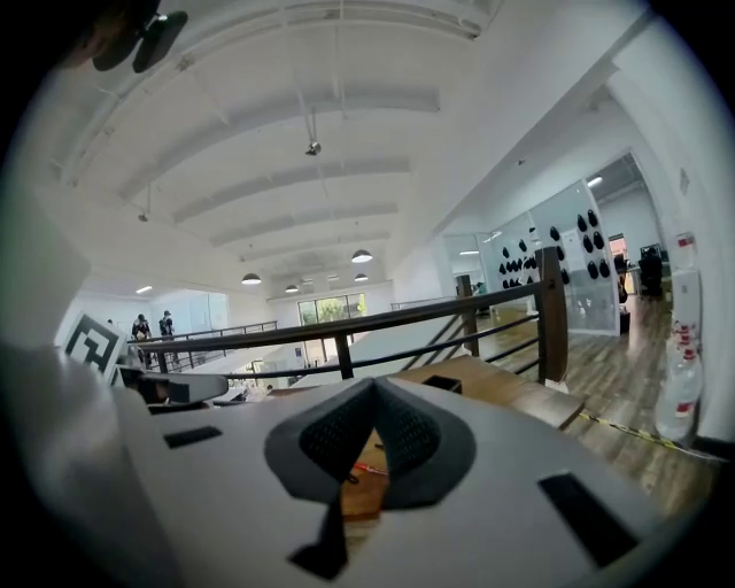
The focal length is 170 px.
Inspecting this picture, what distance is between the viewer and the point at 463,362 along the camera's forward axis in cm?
72.0

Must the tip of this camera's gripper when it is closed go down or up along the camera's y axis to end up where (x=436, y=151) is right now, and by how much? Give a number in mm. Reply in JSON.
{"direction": "up", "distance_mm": 2246}

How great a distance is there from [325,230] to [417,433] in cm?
512.8

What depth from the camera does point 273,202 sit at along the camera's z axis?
324.0 cm

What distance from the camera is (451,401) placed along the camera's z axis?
0.066m

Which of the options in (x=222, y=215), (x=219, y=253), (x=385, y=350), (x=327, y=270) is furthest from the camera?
(x=327, y=270)

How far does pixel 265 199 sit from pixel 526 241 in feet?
18.013

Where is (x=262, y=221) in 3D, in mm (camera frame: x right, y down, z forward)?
(-2792, -1774, 3684)

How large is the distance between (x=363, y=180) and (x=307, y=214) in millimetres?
1652

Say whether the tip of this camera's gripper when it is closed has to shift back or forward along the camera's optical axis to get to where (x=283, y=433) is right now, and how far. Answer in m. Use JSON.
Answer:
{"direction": "back", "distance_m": 0.062}

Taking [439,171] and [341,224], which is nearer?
[439,171]

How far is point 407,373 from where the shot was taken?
0.732 meters

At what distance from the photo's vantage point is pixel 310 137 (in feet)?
5.109

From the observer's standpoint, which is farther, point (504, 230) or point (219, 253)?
point (219, 253)

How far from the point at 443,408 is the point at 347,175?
3903mm

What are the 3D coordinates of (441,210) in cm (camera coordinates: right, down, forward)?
(106.4, -129.9, 250.3)

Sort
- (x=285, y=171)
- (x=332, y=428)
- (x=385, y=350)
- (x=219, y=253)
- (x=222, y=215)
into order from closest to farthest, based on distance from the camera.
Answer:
(x=332, y=428) → (x=385, y=350) → (x=285, y=171) → (x=222, y=215) → (x=219, y=253)

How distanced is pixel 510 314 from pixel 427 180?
3.088 metres

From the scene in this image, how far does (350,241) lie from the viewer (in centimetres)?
541.1

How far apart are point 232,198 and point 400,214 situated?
13.544 ft

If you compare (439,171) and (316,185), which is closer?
(439,171)

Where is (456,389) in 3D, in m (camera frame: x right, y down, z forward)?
(0.202, 0.242, 0.372)

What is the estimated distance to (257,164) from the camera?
2.250 meters

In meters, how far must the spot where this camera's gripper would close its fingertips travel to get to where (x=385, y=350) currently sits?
2.251

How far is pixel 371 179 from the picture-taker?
3312 millimetres

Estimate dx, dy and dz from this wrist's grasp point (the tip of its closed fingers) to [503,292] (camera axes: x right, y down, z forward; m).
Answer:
(0.815, -0.053, 0.832)

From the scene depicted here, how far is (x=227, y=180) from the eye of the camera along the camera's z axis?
2280mm
